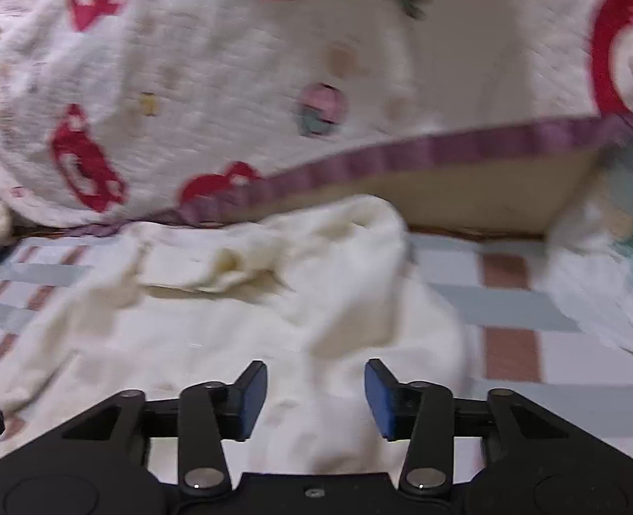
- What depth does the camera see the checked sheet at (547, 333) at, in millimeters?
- ~367 mm.
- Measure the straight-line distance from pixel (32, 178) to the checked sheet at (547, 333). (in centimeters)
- ~111.6 cm.
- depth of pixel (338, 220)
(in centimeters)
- ~51.5 cm.
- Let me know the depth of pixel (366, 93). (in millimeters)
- ~442 mm.
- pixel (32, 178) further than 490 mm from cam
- Yes.
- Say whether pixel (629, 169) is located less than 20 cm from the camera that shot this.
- No.
